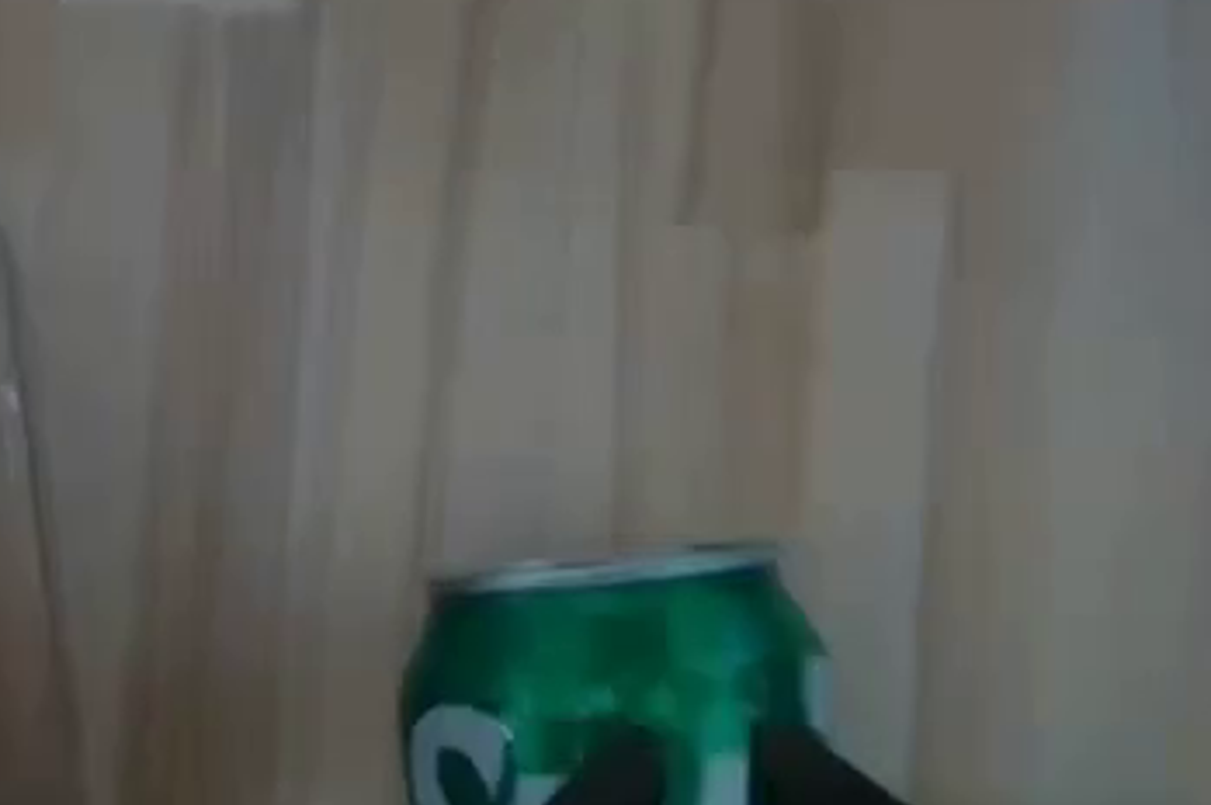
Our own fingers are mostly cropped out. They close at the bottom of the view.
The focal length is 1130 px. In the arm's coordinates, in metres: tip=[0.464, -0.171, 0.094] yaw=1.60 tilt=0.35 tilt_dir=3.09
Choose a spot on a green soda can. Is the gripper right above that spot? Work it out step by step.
Green soda can: pixel (661, 643)
Going straight down, the gripper lands at: (613, 673)
Error right in the picture ≈ 0.001 m
Error up in the picture ≈ 0.009 m
Picture right, in the arm's axes = (cos(yaw), sin(yaw)) = (cos(1.60), sin(1.60)) = (-0.029, 1.000)
Picture up, in the arm's axes = (-sin(yaw), cos(yaw)) = (-1.000, -0.029)
Move = error right * picture right + error up * picture up = 0.001 * (-0.029, 1.000) + 0.009 * (-1.000, -0.029) = (-0.009, 0.001) m
Target = tip + move = (0.464, -0.171) + (-0.009, 0.001) = (0.455, -0.170) m
Distance to move = sqrt((-0.009)^2 + 0.001^2) = 0.009 m
Lined up (within 0.02 m)? 0.009 < 0.02, so yes
